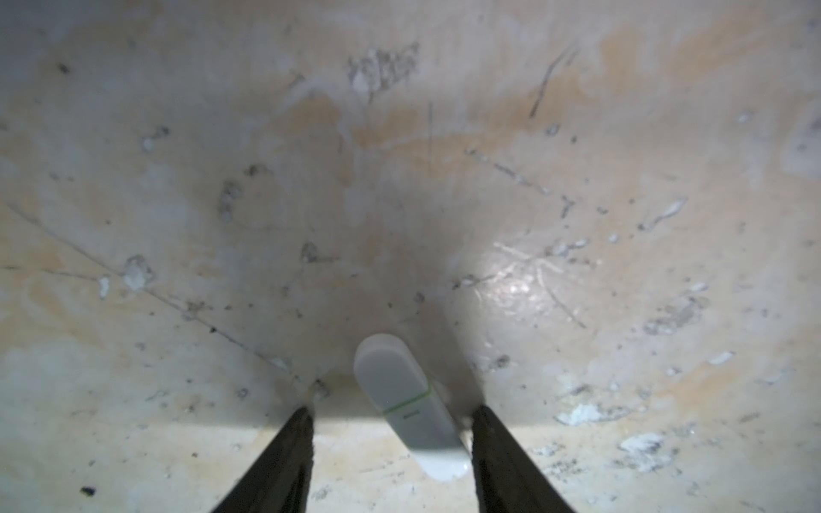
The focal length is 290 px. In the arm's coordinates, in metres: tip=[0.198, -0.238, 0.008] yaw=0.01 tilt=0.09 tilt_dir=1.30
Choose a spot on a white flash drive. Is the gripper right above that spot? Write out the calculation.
White flash drive: at (406, 400)
Where the gripper would land: (401, 419)
Offset right in the image ≈ 0.000 m
Offset up in the image ≈ 0.015 m
Image right, in the arm's axes = (cos(yaw), sin(yaw)) = (cos(0.01), sin(0.01)) = (1.000, 0.010)
Image up, in the arm's axes = (-sin(yaw), cos(yaw)) = (-0.010, 1.000)
Move = offset right · image right + offset up · image up = 0.000 · (1.000, 0.010) + 0.015 · (-0.010, 1.000) = (0.000, 0.015) m
Target = tip + move = (0.198, -0.238) + (0.000, 0.015) = (0.198, -0.223) m
Length of the move = √(0.000² + 0.015²) = 0.015 m
Lined up (within 0.02 m)? 0.015 < 0.02, so yes
